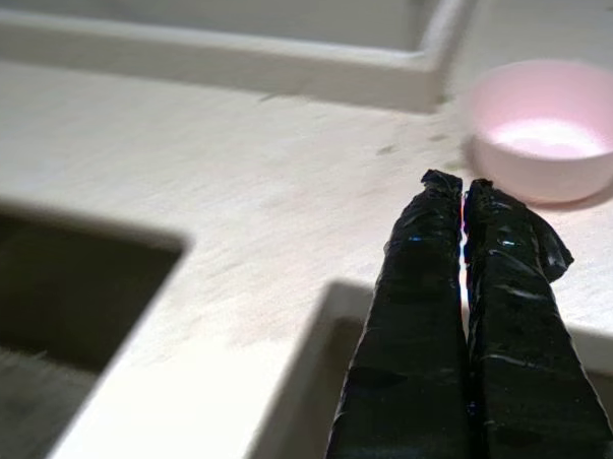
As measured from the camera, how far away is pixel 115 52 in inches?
22.77

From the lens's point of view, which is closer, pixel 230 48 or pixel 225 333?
pixel 225 333

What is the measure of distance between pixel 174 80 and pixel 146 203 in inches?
5.77

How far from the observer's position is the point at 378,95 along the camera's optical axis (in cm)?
51.1

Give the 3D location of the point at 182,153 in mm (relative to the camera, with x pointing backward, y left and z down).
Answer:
(-506, 90, -56)

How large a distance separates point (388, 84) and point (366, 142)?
4.9 centimetres

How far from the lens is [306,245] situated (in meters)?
0.426

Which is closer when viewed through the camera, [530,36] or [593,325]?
[593,325]

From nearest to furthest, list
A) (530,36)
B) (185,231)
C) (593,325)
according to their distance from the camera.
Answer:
1. (593,325)
2. (185,231)
3. (530,36)

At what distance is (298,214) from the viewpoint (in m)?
0.446

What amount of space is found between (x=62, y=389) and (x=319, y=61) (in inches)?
14.68

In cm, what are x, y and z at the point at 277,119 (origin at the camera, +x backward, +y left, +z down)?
(-52.4, 2.1, -8.5)

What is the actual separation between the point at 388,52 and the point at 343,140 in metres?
0.075

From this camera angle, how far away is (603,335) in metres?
0.351

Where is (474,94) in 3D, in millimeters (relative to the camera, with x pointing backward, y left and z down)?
(-454, -117, -94)

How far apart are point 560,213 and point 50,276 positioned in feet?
1.273

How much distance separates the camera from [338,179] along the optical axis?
1.528 ft

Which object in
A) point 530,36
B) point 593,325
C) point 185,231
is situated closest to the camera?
point 593,325

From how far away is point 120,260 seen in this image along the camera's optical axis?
19.33 inches

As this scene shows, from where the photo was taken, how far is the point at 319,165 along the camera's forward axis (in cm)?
47.9

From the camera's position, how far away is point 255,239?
436mm

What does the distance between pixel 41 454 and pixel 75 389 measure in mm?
63

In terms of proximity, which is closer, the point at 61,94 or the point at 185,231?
the point at 185,231
